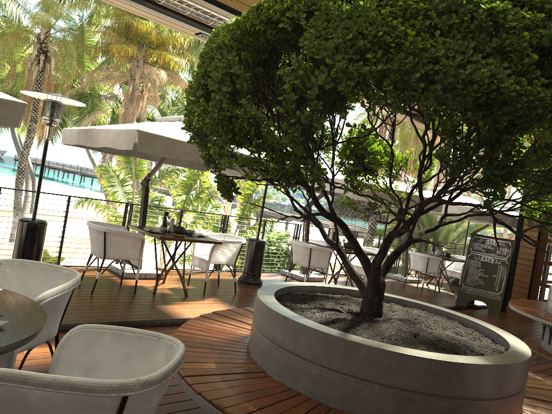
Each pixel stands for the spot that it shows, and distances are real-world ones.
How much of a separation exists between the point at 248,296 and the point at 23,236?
2964 mm

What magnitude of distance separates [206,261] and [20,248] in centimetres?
223

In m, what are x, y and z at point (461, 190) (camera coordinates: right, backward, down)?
(0.94, -2.43, -0.04)

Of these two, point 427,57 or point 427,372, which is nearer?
point 427,57

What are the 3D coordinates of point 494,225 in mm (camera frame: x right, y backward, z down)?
(950, -2081, 121)

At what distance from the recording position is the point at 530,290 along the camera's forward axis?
9757 millimetres

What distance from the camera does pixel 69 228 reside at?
25.5 metres

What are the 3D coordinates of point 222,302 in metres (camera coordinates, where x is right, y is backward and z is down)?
(-0.69, -6.13, 1.34)

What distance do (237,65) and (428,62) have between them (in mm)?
789

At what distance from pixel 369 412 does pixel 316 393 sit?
0.26 m

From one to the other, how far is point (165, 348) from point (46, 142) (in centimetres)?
426

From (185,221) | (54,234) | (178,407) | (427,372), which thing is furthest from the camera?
(54,234)

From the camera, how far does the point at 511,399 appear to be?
234 centimetres

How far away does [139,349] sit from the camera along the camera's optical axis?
208 centimetres

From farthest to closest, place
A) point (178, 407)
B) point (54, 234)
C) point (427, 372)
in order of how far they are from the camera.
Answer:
1. point (54, 234)
2. point (178, 407)
3. point (427, 372)

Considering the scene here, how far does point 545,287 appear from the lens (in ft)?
31.5

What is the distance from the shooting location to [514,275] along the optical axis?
32.6ft

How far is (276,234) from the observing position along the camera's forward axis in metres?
15.5

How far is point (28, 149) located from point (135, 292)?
1545 cm

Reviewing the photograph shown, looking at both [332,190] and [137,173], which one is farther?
[137,173]

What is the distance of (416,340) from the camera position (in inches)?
99.9

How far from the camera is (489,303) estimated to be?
864cm
